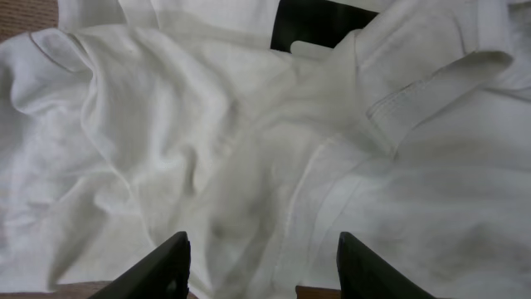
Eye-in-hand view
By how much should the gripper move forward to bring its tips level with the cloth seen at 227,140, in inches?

Roughly 2.0 inches

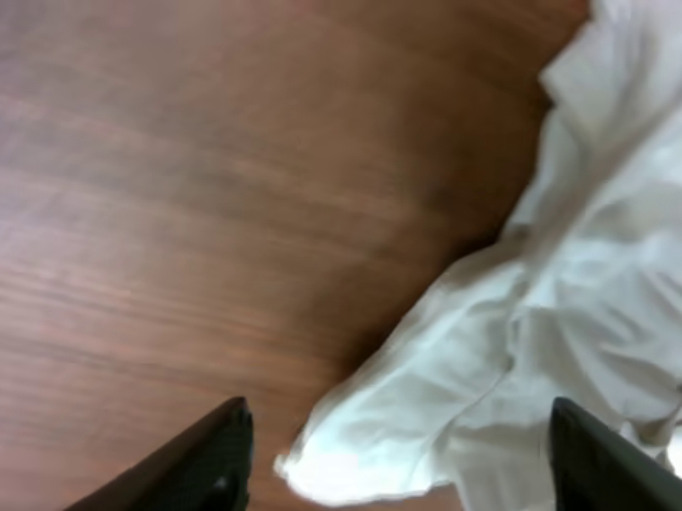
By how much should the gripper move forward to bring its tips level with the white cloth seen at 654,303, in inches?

Roughly 3.4 inches

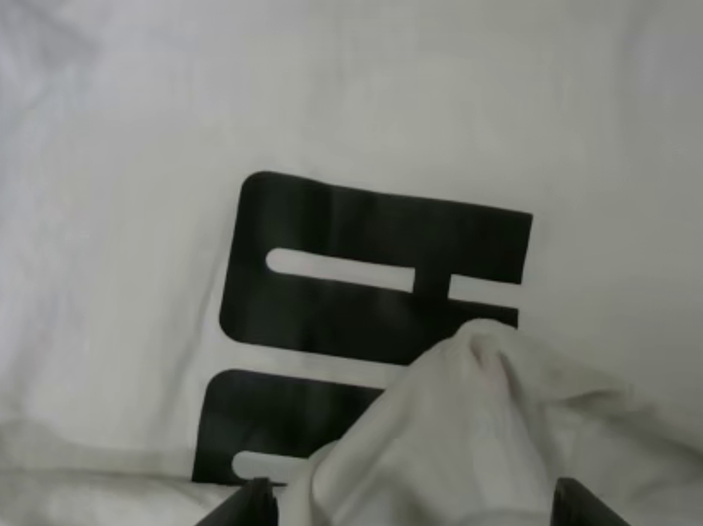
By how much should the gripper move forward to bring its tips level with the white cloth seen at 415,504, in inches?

Roughly 1.5 inches

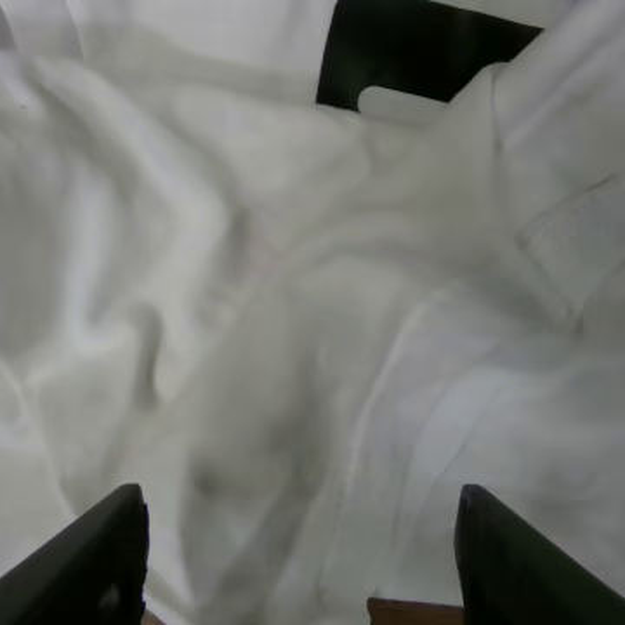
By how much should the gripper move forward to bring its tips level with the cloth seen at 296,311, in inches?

Roughly 1.9 inches

